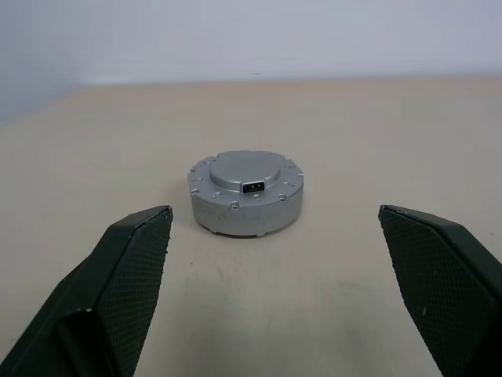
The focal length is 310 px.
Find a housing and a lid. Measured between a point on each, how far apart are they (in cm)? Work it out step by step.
Housing: pixel (245, 195), depth ≈ 20.7 cm
Lid: pixel (245, 170), depth ≈ 22.0 cm
Offset in the image plane ≈ 1.8 cm
Depth offset = 22.0 − 20.7 = 1.3 cm
Total distance = √(offset in the image plane² + depth offset²) = √(1.8² + 1.3²) = 2.2 cm
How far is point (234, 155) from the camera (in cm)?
24.2
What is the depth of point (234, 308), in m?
0.163
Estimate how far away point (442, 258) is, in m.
0.070
